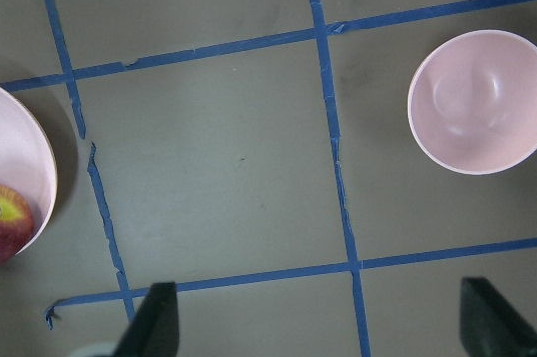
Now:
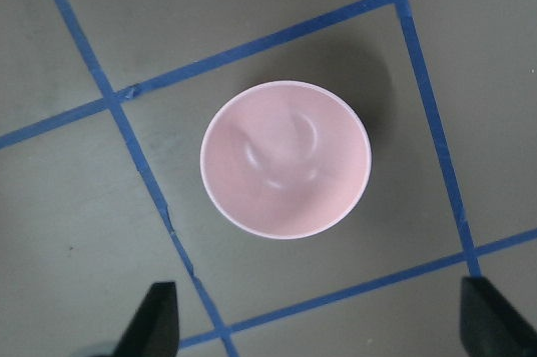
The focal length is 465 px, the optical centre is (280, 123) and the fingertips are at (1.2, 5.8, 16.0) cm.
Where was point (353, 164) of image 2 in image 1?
[532, 120]
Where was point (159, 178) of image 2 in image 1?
[340, 110]
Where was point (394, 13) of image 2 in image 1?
out of view
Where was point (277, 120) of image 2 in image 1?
[462, 74]
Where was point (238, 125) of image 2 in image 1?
[434, 71]
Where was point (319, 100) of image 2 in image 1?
[515, 57]
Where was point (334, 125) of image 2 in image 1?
[521, 83]
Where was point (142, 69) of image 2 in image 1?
[355, 9]
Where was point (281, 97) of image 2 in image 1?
[481, 50]
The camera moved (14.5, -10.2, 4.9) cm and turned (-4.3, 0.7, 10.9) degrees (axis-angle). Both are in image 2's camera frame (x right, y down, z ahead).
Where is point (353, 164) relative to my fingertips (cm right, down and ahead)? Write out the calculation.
Match in image 1: (532, 120)
Lens distortion: small
Without the rotation = (532, 120) rotated by (4.3, -0.7, -10.9) degrees = (518, 38)
Disparity in x = 518 - 353 = 165 px
Pixels from centre = 518 - 280 = 238 px
Depth = (focal length * move right - pixels from centre * move ahead) / disparity = (465 * 14.5 - 238 * 4.9) / 165 = (6742.5 - 1166.2) / 165 = 5576.3 / 165 = 33.8 cm
Right of the camera = (x - centre x) * depth / focal length = (353 - 280) * 33.8 / 465 = 5.3 cm
Down from the camera = (y - centre y) * depth / focal length = (164 - 123) * 33.8 / 465 = 3.0 cm
From the fingertips = (right, down, depth) - fingertips = (5.3, 3.0, 33.8) - (1.2, 5.8, 16.0) = (4.1, -2.8, 17.8) cm
Between the fingers? no
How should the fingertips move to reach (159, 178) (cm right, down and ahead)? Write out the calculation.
Match in image 1: (340, 110)
Lens distortion: small
Without the rotation = (340, 110) rotated by (4.3, -0.7, -10.9) degrees = (328, 65)
Disparity in x = 328 - 159 = 169 px
Pixels from centre = 328 - 280 = 48 px
Depth = (focal length * move right - pixels from centre * move ahead) / disparity = (465 * 14.5 - 48 * 4.9) / 169 = (6742.5 - 235.2) / 169 = 6507.3 / 169 = 38.5 cm
Right of the camera = (x - centre x) * depth / focal length = (159 - 280) * 38.5 / 465 = -10.0 cm
Down from the camera = (y - centre y) * depth / focal length = (178 - 123) * 38.5 / 465 = 4.6 cm
From the fingertips = (right, down, depth) - fingertips = (-10.0, 4.6, 38.5) - (1.2, 5.8, 16.0) = (-11.2, -1.2, 22.5) cm
Between the fingers? no
